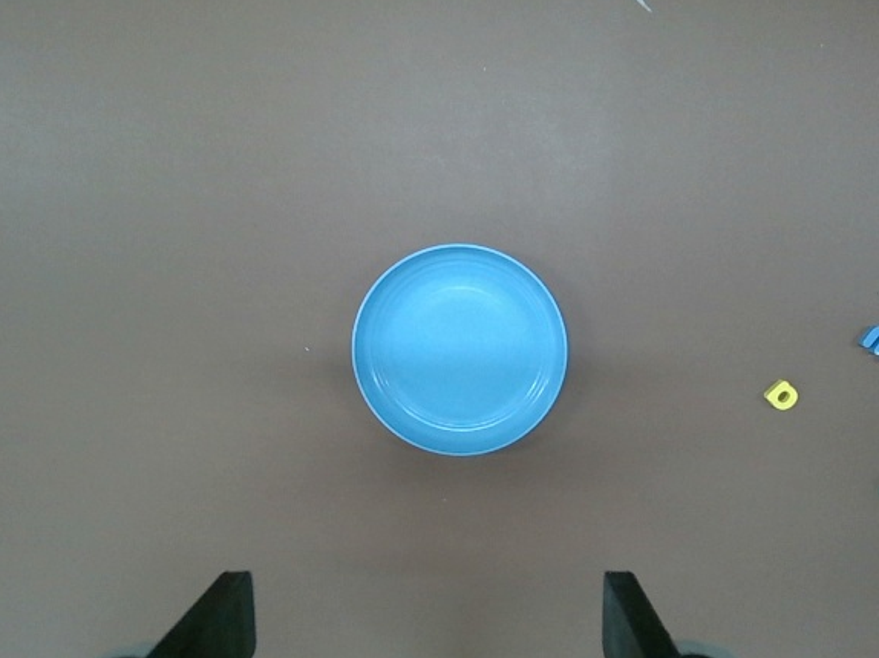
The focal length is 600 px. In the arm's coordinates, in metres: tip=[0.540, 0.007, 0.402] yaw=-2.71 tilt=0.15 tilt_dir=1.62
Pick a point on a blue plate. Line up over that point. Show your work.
Blue plate: pixel (460, 342)
Spot straight below the gripper: (480, 327)
Offset right in the picture ≈ -0.018 m
Offset up in the picture ≈ -0.014 m
Picture right, in the arm's axes = (cos(yaw), sin(yaw)) = (cos(-2.71), sin(-2.71)) = (-0.908, -0.418)
Picture up, in the arm's axes = (-sin(yaw), cos(yaw)) = (0.418, -0.908)
Move = offset right × picture right + offset up × picture up = -0.018 × (-0.908, -0.418) + (-0.014) × (0.418, -0.908) = (0.010, 0.020) m
Target = tip + move = (0.540, 0.007) + (0.010, 0.020) = (0.550, 0.027) m
Length of the move = √(0.010² + 0.020²) = 0.022 m
Lined up already (within 0.02 m)? 0.022 ≥ 0.02, so no
